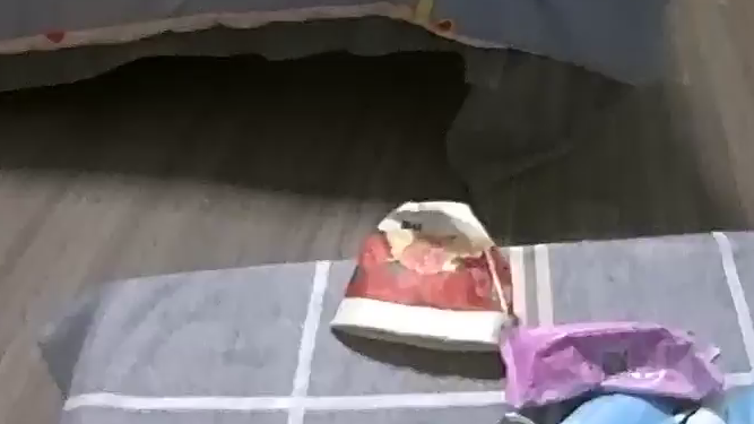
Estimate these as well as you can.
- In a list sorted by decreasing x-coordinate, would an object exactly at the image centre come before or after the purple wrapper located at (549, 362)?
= after
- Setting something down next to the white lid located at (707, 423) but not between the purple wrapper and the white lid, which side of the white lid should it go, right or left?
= right
